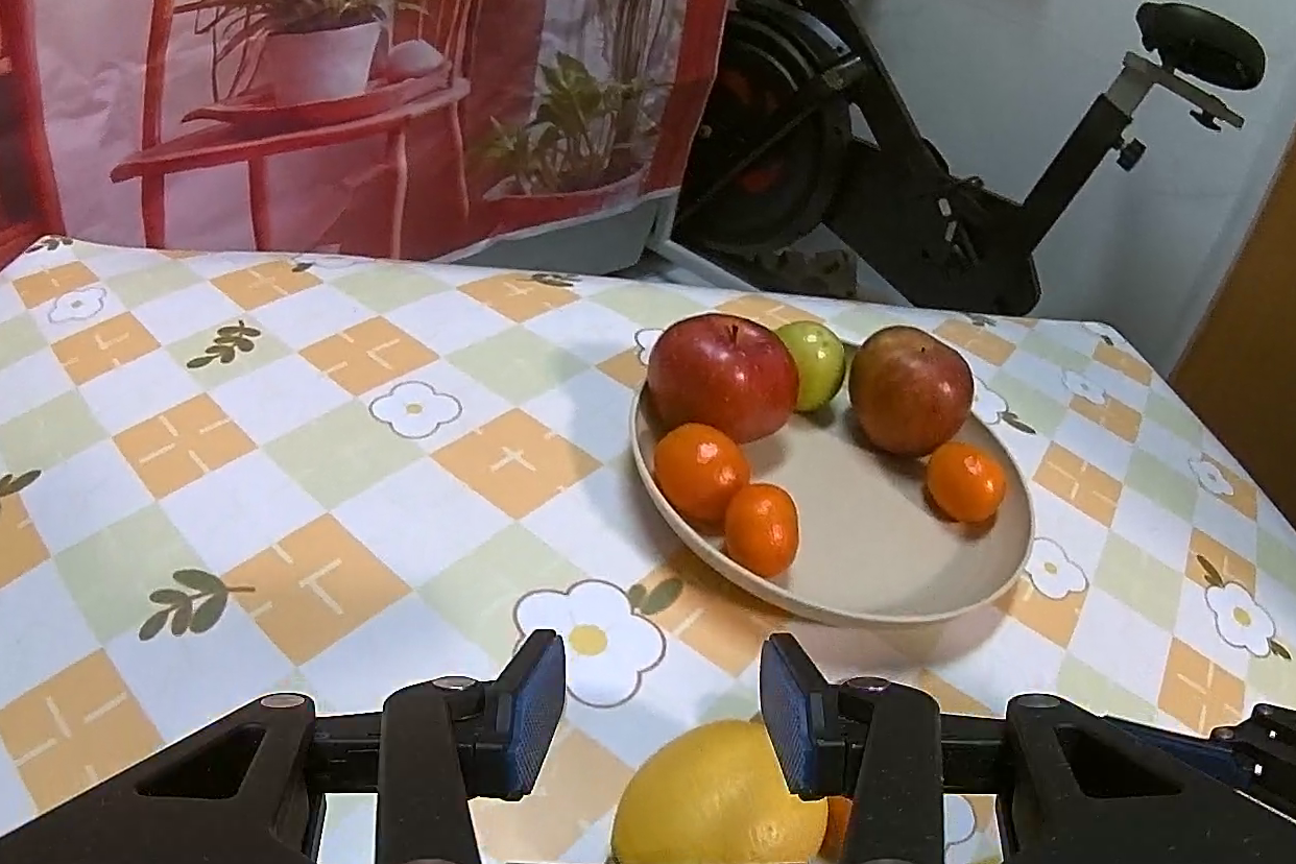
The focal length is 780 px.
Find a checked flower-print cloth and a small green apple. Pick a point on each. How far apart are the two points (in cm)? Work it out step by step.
Checked flower-print cloth: pixel (256, 490), depth ~ 30.0 cm
Small green apple: pixel (815, 363), depth ~ 37.9 cm
Offset in the image plane ~ 25.5 cm
Depth offset = 37.9 - 30.0 = 7.9 cm
Straight-line distance = sqrt(offset in the image plane**2 + depth offset**2) = sqrt(25.5**2 + 7.9**2) = 26.7 cm
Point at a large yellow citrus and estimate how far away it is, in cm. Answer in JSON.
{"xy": [716, 810], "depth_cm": 18.8}
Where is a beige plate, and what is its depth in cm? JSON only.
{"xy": [894, 583], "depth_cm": 32.4}
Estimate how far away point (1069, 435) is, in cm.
45.0
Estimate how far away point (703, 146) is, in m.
1.364
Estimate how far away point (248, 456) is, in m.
0.314
